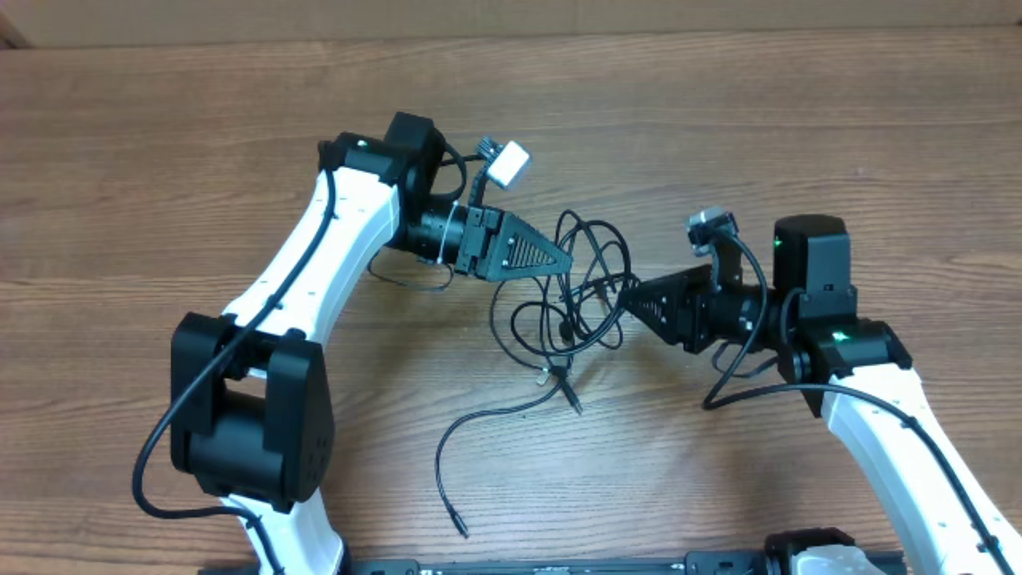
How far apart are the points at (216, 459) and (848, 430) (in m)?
0.453
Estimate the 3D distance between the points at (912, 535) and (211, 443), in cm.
46.4
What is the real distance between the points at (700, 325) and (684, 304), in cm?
2.6
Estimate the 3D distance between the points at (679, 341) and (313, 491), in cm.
38.1
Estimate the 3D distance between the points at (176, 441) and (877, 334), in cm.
52.5
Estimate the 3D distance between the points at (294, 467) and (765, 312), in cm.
43.3
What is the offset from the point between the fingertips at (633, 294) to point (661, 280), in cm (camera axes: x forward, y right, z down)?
-0.8, 2.9, -1.5
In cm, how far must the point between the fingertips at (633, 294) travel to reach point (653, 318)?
4.7
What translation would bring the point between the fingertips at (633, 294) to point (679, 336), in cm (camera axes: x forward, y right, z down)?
-6.1, 3.6, 4.0
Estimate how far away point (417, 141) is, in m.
0.690
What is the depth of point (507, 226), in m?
0.671
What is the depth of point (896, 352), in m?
0.563
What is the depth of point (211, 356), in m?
0.456
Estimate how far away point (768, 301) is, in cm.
67.0
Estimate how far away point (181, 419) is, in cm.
47.5
